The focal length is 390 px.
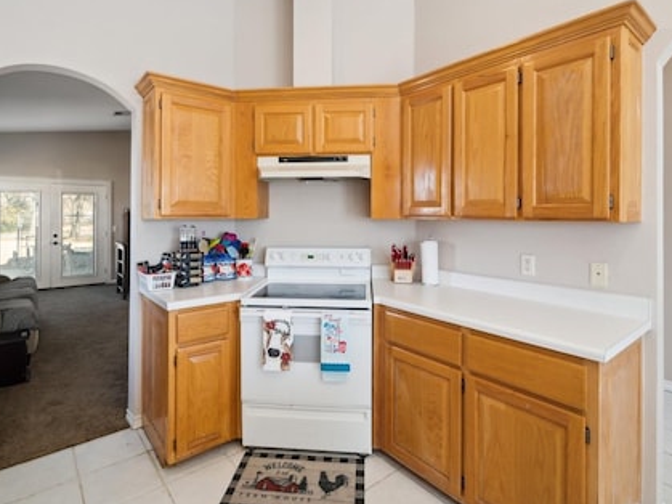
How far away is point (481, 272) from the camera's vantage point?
2.41 m

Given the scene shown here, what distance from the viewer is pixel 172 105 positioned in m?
2.37

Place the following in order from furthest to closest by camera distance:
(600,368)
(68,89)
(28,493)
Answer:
(68,89)
(28,493)
(600,368)

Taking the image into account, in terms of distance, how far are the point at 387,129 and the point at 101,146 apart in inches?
275

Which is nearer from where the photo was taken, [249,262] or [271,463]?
[271,463]

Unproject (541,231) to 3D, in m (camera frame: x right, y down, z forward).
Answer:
(1.10, -0.12, 2.12)

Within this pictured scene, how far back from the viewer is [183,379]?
220 cm

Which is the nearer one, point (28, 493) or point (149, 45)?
point (28, 493)

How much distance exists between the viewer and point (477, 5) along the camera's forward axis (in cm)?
232

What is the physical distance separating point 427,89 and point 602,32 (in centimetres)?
92

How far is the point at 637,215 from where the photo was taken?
1.73m

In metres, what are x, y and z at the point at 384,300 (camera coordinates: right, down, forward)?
(0.27, 0.26, 2.21)

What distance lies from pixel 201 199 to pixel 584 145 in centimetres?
213

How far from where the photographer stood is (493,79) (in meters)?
1.94

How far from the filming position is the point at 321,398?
2.29m

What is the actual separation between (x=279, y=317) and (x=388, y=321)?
60 cm

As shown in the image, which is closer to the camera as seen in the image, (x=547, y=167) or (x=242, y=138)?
(x=547, y=167)

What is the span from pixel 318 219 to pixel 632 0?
208 cm

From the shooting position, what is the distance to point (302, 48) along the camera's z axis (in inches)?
107

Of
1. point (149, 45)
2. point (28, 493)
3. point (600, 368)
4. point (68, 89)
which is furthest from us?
point (68, 89)

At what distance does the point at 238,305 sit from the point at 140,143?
1.33 m

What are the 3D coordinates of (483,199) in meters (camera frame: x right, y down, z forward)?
(0.77, -0.29, 2.06)

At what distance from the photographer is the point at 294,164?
8.31ft
